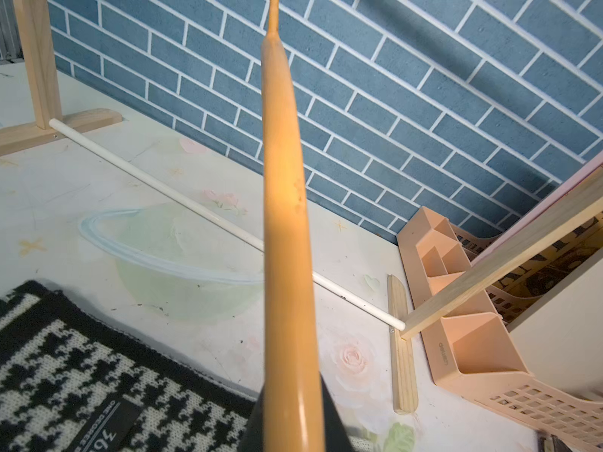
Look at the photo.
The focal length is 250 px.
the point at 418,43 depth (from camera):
433 millimetres.
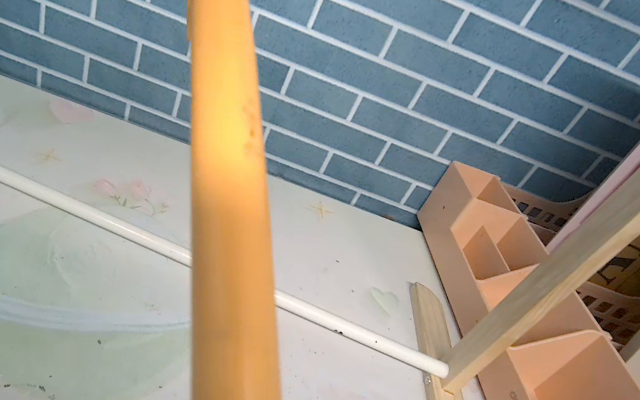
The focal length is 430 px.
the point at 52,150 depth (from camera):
426 millimetres.
